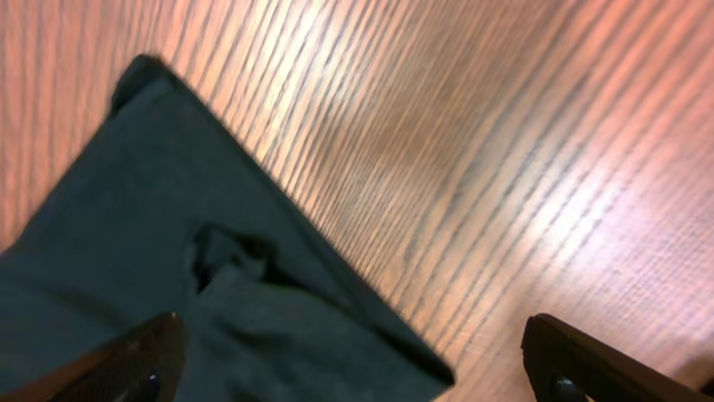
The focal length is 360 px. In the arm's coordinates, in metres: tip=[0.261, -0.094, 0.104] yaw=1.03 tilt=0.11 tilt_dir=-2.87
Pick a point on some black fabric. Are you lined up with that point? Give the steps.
Black fabric: at (167, 230)
Going straight down, the gripper lands at: (371, 192)
Error right in the picture ≈ -0.126 m
Error up in the picture ≈ -0.030 m
Picture right, in the arm's axes = (cos(yaw), sin(yaw)) = (cos(1.03), sin(1.03)) = (0.515, 0.857)
Picture up, in the arm's axes = (-sin(yaw), cos(yaw)) = (-0.857, 0.515)
Move = error right × picture right + error up × picture up = -0.126 × (0.515, 0.857) + (-0.030) × (-0.857, 0.515) = (-0.039, -0.123) m
Target = tip + move = (0.261, -0.094) + (-0.039, -0.123) = (0.222, -0.217) m
Length of the move = √((-0.039)² + (-0.123)²) = 0.129 m
Lined up (within 0.02 m)? 0.129 ≥ 0.02, so no
